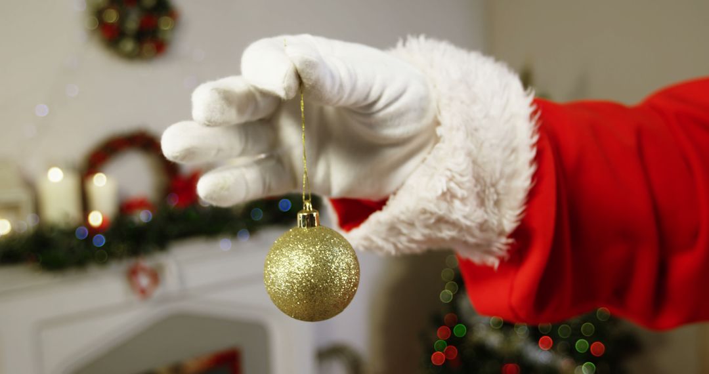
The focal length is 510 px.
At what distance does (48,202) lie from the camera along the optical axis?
1.57 m

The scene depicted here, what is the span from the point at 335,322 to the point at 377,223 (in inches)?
70.9

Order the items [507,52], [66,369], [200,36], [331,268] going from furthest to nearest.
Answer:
[507,52], [200,36], [66,369], [331,268]

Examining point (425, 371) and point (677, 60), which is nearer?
point (677, 60)

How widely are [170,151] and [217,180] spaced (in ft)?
0.15

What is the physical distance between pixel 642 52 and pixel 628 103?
18 centimetres

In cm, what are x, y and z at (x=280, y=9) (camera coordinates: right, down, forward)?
(-27, -65, 186)

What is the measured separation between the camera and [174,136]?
0.39 m

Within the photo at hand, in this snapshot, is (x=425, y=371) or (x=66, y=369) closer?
(x=66, y=369)

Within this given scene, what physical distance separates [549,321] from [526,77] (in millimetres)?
1613

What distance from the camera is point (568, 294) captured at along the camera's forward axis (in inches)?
22.9

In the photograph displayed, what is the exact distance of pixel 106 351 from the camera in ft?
5.34

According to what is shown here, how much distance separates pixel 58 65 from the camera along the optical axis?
1666mm

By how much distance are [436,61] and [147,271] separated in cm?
135

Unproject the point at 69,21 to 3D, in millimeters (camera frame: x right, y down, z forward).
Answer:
(-937, -544, 1679)

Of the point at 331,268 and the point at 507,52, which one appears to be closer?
the point at 331,268

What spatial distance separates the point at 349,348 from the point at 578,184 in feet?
5.96

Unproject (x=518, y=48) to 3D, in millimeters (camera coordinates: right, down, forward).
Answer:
(717, -608, 2230)

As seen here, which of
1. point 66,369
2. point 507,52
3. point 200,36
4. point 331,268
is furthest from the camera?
point 507,52

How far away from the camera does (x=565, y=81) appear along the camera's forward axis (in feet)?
6.64

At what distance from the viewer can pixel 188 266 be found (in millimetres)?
1708

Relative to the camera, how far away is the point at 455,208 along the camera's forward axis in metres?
0.50

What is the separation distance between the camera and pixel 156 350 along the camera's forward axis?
1717mm
